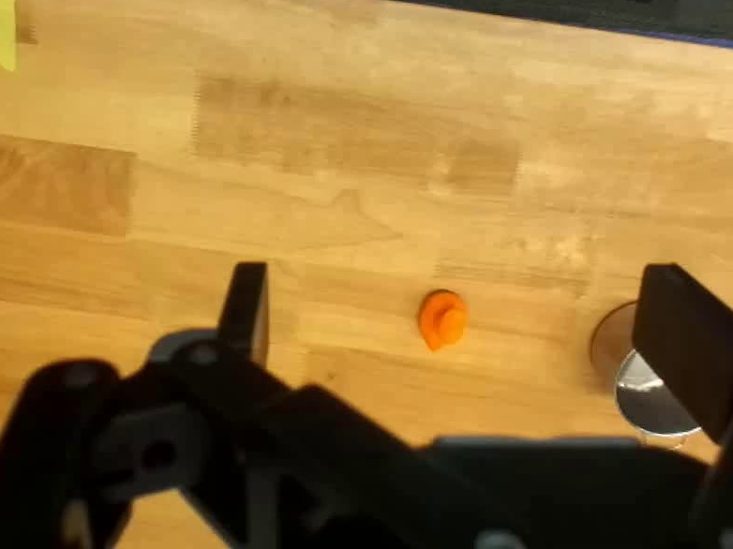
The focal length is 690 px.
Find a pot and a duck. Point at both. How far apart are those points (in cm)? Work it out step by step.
Pot: pixel (649, 399), depth ~ 60.4 cm
Duck: pixel (441, 319), depth ~ 58.8 cm
Difference in the image plane ~ 19.8 cm
Depth difference = 60.4 - 58.8 = 1.6 cm
Straight-line distance = sqrt(difference in the image plane**2 + depth difference**2) = sqrt(19.8**2 + 1.6**2) = 19.9 cm
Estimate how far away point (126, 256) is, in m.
0.604
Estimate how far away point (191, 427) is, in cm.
11.3
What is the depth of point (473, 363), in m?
0.616
